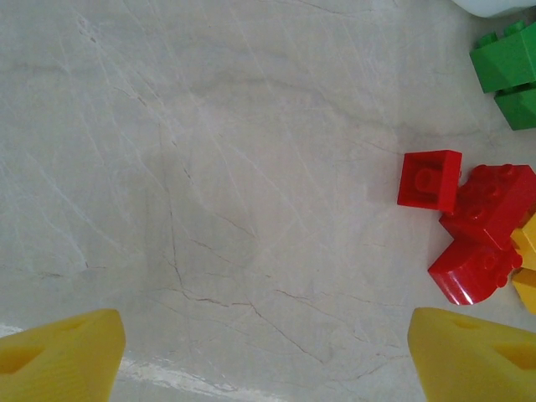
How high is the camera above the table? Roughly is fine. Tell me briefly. The camera is 16 centimeters above the table.
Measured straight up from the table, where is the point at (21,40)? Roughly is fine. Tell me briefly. Relative to the table, the height of the point at (21,40) is 0 centimeters.
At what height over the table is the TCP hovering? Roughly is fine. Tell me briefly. To bring its tips level with the table, the hand must descend 8 centimeters.
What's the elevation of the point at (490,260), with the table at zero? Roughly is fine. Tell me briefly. Measured up from the table, the point at (490,260) is at 2 centimeters.
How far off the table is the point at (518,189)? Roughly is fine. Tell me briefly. The point at (518,189) is 3 centimeters above the table.
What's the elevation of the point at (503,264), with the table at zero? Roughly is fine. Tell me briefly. The point at (503,264) is 2 centimeters above the table.
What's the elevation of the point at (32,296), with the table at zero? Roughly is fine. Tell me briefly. Measured up from the table, the point at (32,296) is at 0 centimeters.
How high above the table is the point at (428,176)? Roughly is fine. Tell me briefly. Measured up from the table, the point at (428,176) is at 2 centimeters.
